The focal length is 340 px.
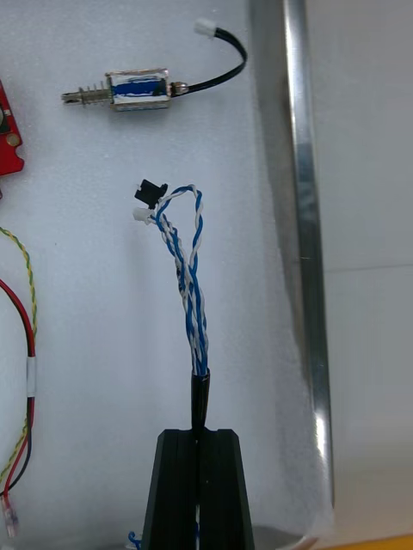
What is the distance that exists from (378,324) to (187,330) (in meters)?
0.125

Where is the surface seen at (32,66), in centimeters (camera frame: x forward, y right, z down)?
(16.7, -8.3, -10.4)

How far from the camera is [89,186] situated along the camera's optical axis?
17.9 cm

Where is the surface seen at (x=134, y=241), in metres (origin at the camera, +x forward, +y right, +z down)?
(0.186, -0.035, -0.018)

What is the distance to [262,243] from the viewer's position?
196mm

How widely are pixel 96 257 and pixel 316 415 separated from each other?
0.148 metres

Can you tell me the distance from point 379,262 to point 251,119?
11.8 cm

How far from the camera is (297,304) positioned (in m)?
0.182

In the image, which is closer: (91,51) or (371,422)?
(91,51)

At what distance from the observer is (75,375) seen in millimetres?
192

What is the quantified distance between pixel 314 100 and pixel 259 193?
6.1 centimetres

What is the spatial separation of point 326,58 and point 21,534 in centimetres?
33.1

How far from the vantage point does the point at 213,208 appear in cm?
19.0

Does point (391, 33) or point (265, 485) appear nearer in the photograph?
point (391, 33)

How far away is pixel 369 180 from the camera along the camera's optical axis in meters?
0.202

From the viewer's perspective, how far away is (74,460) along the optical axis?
200mm

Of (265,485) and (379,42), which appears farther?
(265,485)

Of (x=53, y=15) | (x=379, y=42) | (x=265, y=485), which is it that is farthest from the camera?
(x=265, y=485)

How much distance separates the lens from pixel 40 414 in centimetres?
19.3

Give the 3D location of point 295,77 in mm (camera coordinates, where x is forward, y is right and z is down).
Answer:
(159, 45, -93)

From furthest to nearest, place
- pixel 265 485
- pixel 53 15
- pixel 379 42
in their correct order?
pixel 265 485
pixel 379 42
pixel 53 15

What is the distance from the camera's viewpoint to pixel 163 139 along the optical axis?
181 mm
